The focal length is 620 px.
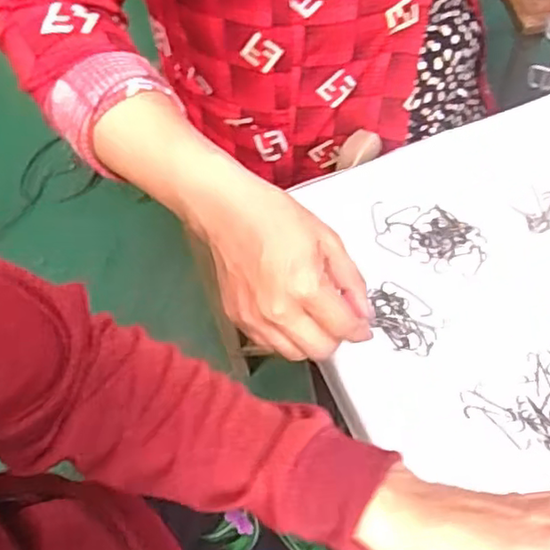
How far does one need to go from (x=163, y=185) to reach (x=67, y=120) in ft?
0.258

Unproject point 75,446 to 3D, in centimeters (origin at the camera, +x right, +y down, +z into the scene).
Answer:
(-10.7, 9.4, 34.9)

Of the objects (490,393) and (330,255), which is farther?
(490,393)

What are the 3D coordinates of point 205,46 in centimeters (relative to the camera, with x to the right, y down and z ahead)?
(-6.0, -20.8, 59.4)

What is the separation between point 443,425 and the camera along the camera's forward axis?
1.399 ft

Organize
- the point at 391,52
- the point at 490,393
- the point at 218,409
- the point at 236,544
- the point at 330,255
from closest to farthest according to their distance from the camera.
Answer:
the point at 218,409 < the point at 330,255 < the point at 490,393 < the point at 236,544 < the point at 391,52

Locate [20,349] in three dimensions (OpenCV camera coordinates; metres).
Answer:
(-0.113, 0.035, 0.295)

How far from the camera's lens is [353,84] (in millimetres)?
586

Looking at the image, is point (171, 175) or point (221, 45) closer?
point (171, 175)

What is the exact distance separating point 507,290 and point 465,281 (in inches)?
1.37

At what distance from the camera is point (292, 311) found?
1.151 feet

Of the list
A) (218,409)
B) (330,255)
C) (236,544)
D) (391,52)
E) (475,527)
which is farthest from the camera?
(391,52)

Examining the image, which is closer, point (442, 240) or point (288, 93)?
point (442, 240)

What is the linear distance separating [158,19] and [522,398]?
466 millimetres

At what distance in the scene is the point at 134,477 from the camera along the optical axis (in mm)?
340

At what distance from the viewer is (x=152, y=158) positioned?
1.298 feet

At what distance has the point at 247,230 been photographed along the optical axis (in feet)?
1.178

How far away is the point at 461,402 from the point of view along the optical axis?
1.420ft

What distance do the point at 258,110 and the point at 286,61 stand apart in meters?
0.058

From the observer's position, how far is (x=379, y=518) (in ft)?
0.904

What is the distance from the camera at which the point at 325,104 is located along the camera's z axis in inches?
23.54

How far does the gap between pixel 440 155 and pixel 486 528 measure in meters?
0.374

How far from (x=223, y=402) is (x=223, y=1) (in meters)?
0.374
